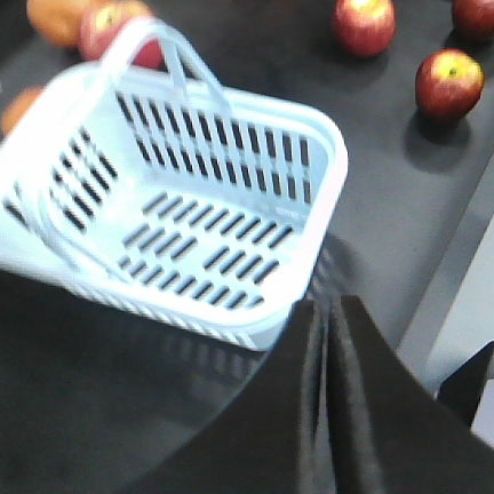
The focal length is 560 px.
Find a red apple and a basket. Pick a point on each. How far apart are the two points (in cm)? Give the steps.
Red apple: at (363, 22), depth ≈ 65.1 cm
Basket: at (169, 196), depth ≈ 60.9 cm
Difference across the image ≈ 29.2 cm
Depth difference = 65.1 - 60.9 = 4.2 cm
Straight-line distance = sqrt(difference across the image^2 + depth difference^2) = sqrt(29.2^2 + 4.2^2) = 29.5 cm
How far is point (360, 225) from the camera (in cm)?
58.5
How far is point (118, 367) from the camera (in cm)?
52.0
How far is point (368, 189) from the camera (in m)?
0.607
